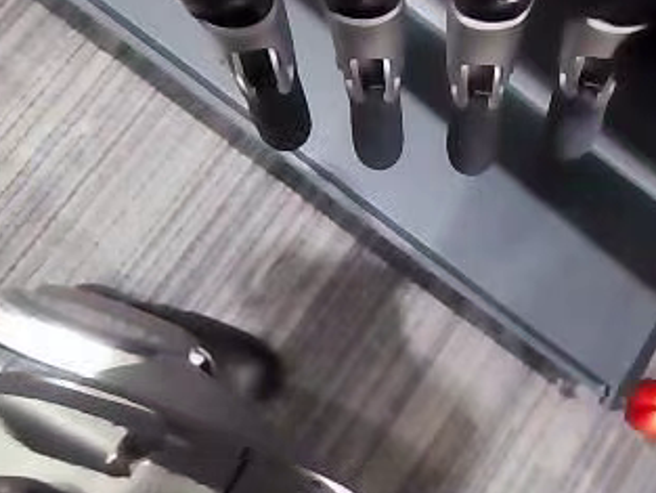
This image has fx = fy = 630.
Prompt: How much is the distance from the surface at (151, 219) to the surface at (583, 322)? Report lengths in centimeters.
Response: 37.4 cm

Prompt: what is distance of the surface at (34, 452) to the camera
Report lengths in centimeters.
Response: 16.5 cm

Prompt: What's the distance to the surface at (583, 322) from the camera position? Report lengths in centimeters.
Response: 45.7 cm

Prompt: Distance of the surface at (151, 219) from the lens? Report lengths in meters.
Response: 0.590 m

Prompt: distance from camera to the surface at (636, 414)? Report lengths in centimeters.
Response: 55.0 cm

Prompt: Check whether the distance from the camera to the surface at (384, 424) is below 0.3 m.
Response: no

